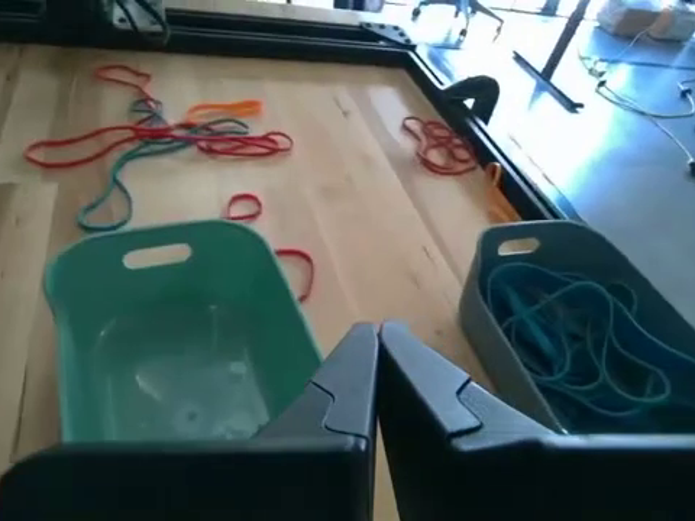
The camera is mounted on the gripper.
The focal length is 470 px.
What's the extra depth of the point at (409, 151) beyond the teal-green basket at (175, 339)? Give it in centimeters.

approx. 19.7 centimeters

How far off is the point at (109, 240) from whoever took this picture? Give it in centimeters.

approx. 22.4 centimeters

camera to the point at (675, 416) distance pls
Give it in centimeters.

approx. 25.0 centimeters

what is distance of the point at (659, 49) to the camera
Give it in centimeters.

approx. 393.2 centimeters

